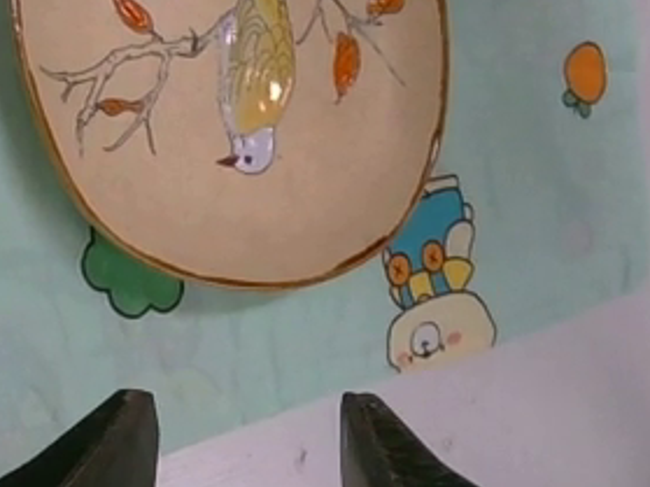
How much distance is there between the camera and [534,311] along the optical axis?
48.0 cm

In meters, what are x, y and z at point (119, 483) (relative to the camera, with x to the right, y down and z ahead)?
(-0.026, 0.031, 0.115)

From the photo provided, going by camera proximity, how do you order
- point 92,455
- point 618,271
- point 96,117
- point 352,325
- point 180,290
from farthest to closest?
1. point 618,271
2. point 352,325
3. point 180,290
4. point 96,117
5. point 92,455

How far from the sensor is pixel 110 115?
316 millimetres

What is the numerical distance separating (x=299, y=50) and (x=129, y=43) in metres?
0.077

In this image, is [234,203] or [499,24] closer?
[234,203]

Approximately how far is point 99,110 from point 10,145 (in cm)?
3.2

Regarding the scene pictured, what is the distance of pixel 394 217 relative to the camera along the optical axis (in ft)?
1.269

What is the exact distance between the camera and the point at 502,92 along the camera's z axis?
18.27 inches

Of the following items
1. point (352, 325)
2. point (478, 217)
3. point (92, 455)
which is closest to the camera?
point (92, 455)

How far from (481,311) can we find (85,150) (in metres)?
0.226

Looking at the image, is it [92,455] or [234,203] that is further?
[234,203]

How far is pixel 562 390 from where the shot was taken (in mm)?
495

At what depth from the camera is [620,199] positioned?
20.91 inches

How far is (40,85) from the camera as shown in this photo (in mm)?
290

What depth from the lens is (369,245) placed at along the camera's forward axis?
376 mm

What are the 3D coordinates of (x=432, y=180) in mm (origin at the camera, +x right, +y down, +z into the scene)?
(49, -29, 431)

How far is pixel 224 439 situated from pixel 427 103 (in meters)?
0.168

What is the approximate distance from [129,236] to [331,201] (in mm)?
100

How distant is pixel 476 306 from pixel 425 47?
128 mm

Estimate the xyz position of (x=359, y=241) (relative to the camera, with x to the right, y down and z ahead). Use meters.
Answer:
(0.014, -0.001, 0.376)

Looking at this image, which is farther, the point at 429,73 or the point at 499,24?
the point at 499,24

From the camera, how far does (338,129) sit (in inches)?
15.12
